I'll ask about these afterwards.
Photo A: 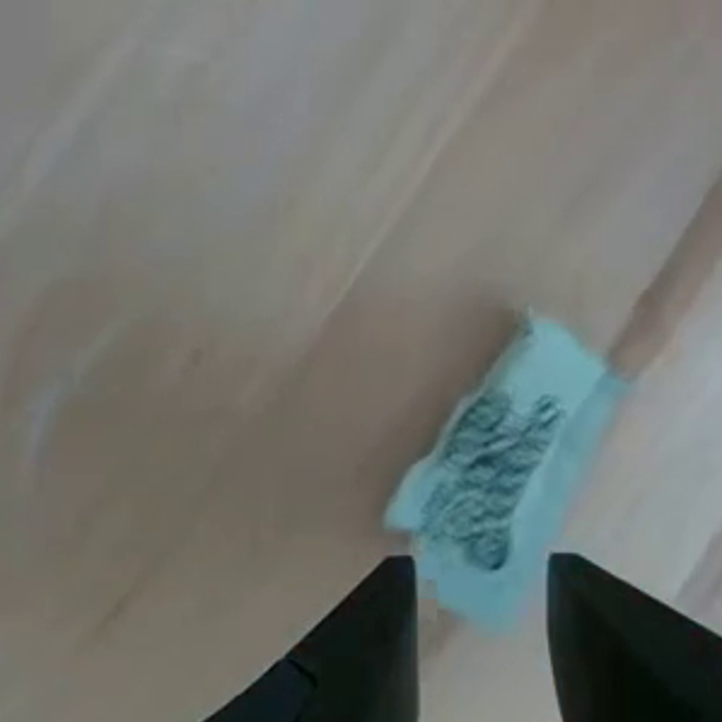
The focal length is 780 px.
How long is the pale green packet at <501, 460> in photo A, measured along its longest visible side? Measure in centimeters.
5.0

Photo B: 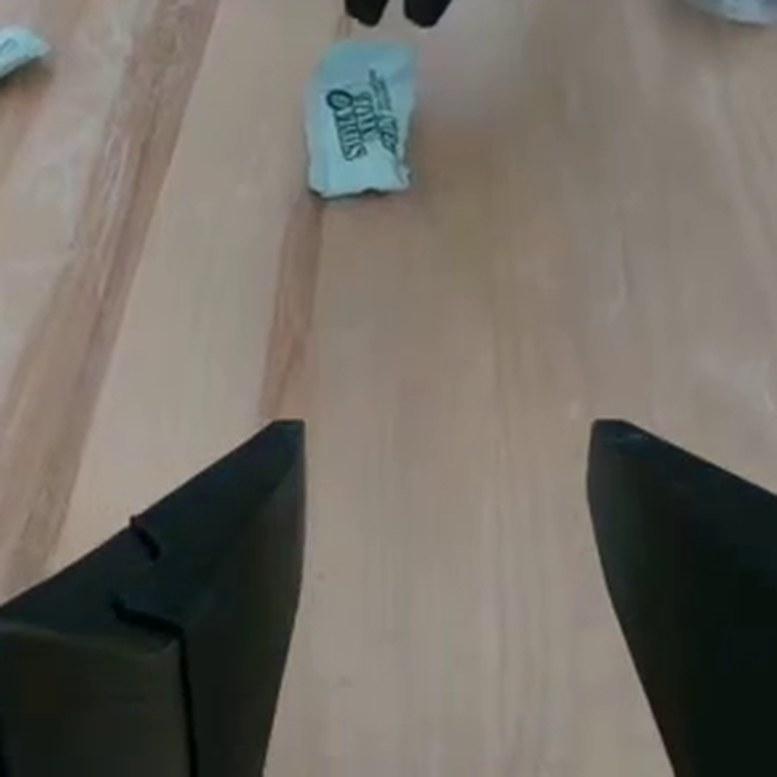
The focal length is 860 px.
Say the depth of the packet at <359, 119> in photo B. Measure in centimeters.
25.4

